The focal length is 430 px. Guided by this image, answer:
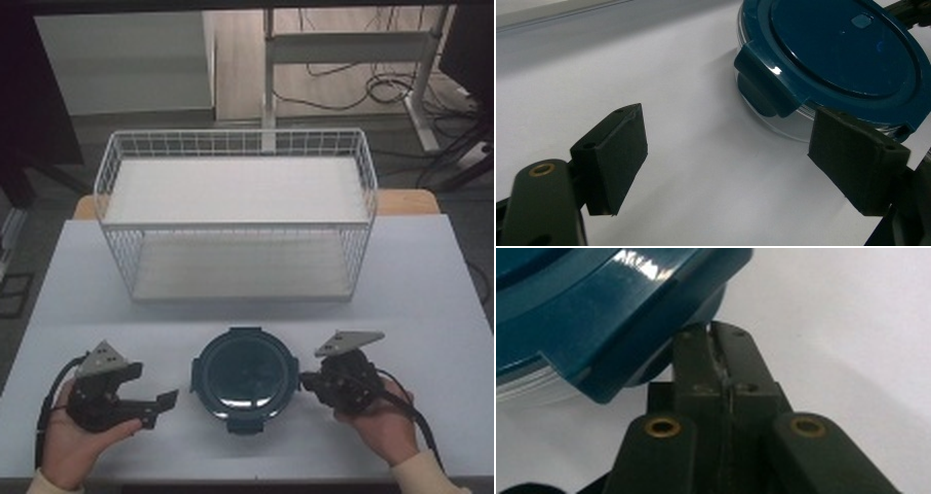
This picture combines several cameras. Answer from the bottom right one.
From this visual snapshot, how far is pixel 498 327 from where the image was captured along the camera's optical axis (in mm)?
83

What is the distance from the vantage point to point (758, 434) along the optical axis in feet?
0.267

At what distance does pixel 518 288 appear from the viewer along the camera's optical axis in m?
0.085

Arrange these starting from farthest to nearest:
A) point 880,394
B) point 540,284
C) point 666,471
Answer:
point 880,394 → point 540,284 → point 666,471

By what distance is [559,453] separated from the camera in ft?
0.467

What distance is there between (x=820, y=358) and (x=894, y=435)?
33mm

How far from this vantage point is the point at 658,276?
71 millimetres

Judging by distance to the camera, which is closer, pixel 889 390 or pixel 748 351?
pixel 748 351

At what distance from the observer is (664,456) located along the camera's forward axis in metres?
0.067

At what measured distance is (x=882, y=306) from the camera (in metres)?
0.155

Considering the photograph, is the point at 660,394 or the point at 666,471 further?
the point at 660,394

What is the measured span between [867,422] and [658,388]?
8.1 cm

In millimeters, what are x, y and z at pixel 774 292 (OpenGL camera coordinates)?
(22, 29, -158)

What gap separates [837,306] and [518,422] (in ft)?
0.394

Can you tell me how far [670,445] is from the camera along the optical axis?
0.069 meters

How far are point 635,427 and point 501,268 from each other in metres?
0.045

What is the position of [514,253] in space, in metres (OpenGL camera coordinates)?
(-0.042, 0.025, -0.085)

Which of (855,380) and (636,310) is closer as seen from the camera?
(636,310)

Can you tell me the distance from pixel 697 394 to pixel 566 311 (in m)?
0.032

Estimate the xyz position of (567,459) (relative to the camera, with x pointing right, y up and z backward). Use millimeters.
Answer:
(-49, -30, -142)

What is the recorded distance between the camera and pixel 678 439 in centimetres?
7.0

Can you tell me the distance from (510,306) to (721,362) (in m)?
0.046

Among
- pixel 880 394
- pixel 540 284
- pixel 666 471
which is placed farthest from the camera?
pixel 880 394
